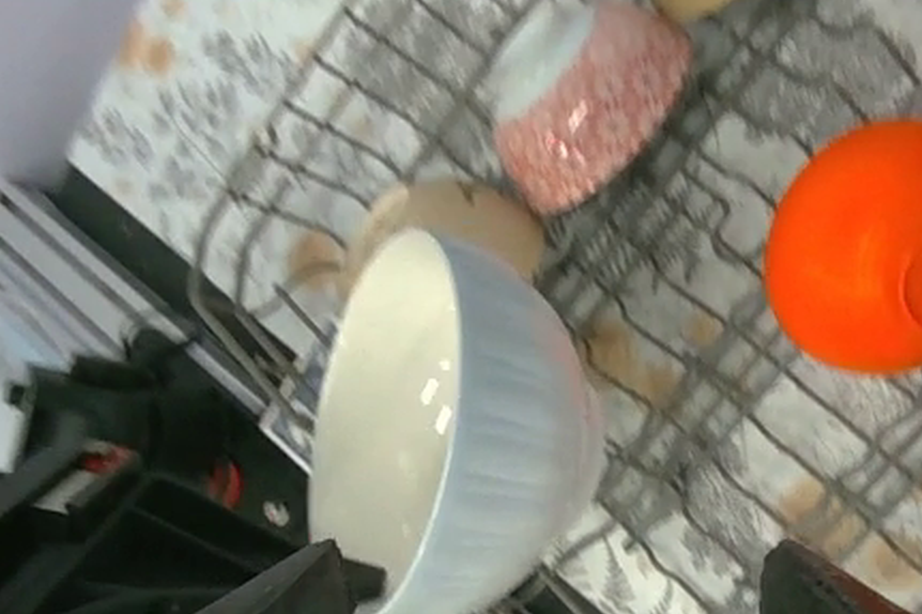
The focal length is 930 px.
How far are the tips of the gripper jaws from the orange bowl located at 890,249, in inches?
About 10.4 inches
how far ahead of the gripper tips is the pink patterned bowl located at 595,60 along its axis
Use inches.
About 12.6 inches
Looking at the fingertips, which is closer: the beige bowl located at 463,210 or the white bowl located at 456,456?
The white bowl
